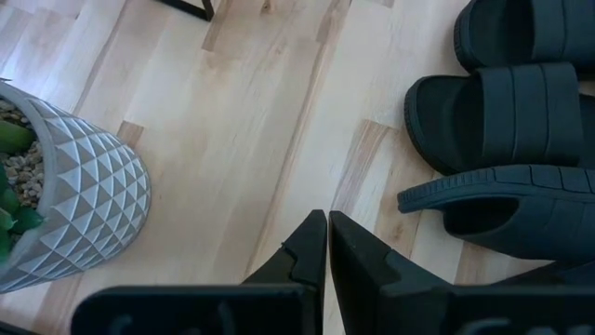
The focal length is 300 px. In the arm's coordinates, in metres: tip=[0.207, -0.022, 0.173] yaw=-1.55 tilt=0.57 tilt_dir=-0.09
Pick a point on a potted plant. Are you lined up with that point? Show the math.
Potted plant: at (75, 185)
Where the gripper would land: (298, 231)
Error right in the picture ≈ -0.138 m
Error up in the picture ≈ 0.024 m
Picture right, in the arm's axes = (cos(yaw), sin(yaw)) = (cos(-1.55), sin(-1.55)) = (0.021, -1.000)
Picture up, in the arm's axes = (-sin(yaw), cos(yaw)) = (1.000, 0.021)
Move = error right × picture right + error up × picture up = -0.138 × (0.021, -1.000) + 0.024 × (1.000, 0.021) = (0.021, 0.139) m
Target = tip + move = (0.207, -0.022) + (0.021, 0.139) = (0.228, 0.117) m
Length of the move = √(0.021² + 0.139²) = 0.141 m
Lined up (within 0.02 m)? 0.141 ≥ 0.02, so no
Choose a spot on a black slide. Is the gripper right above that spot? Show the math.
Black slide: at (517, 208)
Where the gripper would land: (298, 231)
Error right in the picture ≈ 0.141 m
Error up in the picture ≈ 0.013 m
Picture right, in the arm's axes = (cos(yaw), sin(yaw)) = (cos(-1.55), sin(-1.55)) = (0.021, -1.000)
Picture up, in the arm's axes = (-sin(yaw), cos(yaw)) = (1.000, 0.021)
Move = error right × picture right + error up × picture up = 0.141 × (0.021, -1.000) + 0.013 × (1.000, 0.021) = (0.016, -0.141) m
Target = tip + move = (0.207, -0.022) + (0.016, -0.141) = (0.223, -0.163) m
Length of the move = √(0.016² + (-0.141)²) = 0.142 m
Lined up (within 0.02 m)? 0.142 ≥ 0.02, so no
